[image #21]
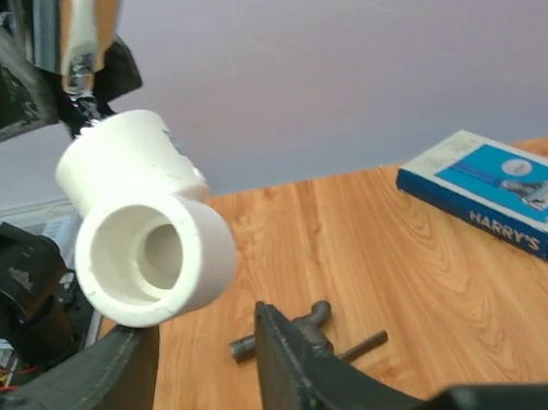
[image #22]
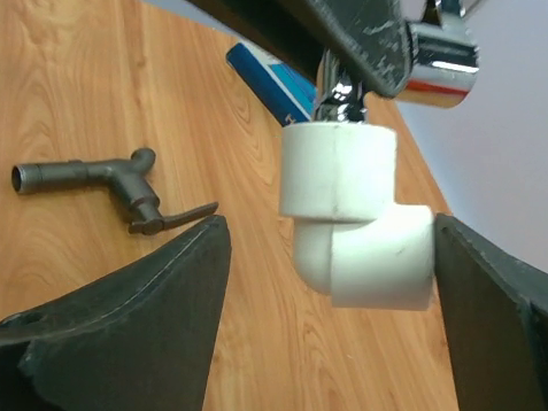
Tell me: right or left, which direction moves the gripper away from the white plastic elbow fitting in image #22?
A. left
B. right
A.
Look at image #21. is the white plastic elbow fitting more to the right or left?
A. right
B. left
B.
